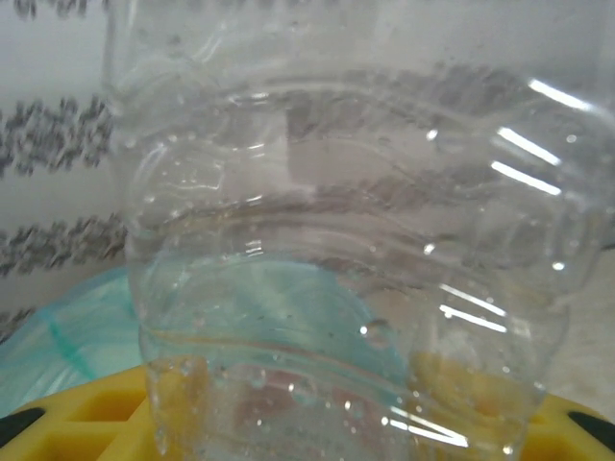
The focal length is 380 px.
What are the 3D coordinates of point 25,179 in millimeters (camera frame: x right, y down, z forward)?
(-270, -53, 366)

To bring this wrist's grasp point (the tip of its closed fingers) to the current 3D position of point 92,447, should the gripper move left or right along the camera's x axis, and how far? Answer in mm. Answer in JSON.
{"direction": "left", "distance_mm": 34}

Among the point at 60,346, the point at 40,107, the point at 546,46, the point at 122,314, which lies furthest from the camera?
the point at 546,46

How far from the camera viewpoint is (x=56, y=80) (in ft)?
1.029

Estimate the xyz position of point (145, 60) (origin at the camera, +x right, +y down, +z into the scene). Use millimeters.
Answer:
(-136, -151, 328)

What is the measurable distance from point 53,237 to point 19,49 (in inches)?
8.05

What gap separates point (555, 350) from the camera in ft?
1.884

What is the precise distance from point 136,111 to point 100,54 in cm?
5.7

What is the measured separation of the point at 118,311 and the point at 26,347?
0.058m

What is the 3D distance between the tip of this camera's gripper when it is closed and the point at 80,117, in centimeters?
34.7

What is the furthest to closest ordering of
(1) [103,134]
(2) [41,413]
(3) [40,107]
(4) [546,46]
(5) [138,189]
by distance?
(4) [546,46] > (5) [138,189] > (1) [103,134] > (3) [40,107] > (2) [41,413]

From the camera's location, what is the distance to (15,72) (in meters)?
0.303

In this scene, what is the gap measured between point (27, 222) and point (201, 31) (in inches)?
10.70

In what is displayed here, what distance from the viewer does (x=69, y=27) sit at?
0.955ft

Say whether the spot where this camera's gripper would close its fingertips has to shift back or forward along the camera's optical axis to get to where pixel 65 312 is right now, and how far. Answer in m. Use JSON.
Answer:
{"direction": "forward", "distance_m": 0.167}

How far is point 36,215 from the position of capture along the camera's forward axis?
1.299ft

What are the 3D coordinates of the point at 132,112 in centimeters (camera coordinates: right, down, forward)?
(-15.9, -11.4, 35.3)

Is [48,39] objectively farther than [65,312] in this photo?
Yes

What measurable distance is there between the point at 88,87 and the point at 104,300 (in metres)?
0.187

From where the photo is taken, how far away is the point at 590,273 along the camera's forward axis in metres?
0.684

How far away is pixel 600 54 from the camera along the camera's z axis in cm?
44.4

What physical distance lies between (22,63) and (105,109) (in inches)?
2.58

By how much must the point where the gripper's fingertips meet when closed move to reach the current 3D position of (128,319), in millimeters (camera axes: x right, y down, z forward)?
(-134, 32, 197)

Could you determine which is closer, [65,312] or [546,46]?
[65,312]

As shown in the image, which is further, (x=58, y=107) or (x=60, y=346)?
(x=58, y=107)

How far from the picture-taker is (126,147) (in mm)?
371

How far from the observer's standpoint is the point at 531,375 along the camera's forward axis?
54.0 centimetres
